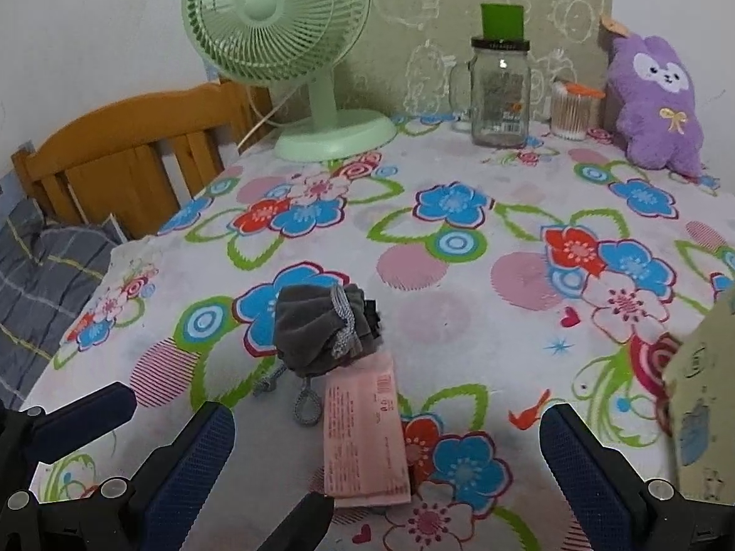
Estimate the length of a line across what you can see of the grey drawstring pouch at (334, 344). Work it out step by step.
Physical span ≈ 5.8 cm
Edges: (282, 361), (381, 330)
Span in pixels = √((381 - 282)² + (361 - 330)²) = 104 px
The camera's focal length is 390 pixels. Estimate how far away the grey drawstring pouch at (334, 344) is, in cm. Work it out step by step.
Distance = focal length · physical span / span in pixels = 390 · 5.8 / 104 = 21.8 cm
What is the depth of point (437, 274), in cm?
27.6
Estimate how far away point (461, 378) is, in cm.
21.1
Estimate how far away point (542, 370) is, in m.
0.207
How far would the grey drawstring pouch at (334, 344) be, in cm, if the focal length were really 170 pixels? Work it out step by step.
Distance = focal length · physical span / span in pixels = 170 · 5.8 / 104 = 9.5 cm
